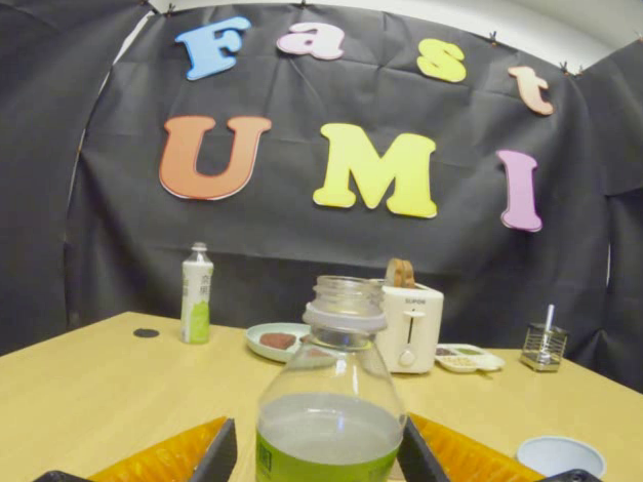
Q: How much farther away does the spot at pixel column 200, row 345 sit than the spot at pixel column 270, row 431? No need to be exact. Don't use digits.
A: Four hundred eighty-four millimetres
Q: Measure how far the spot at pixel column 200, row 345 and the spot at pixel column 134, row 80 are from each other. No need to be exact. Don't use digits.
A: Nine hundred eighty-seven millimetres
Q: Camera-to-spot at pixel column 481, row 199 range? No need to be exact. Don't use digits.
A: Eight hundred ninety-eight millimetres
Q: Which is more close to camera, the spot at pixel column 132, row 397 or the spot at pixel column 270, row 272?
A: The spot at pixel column 132, row 397
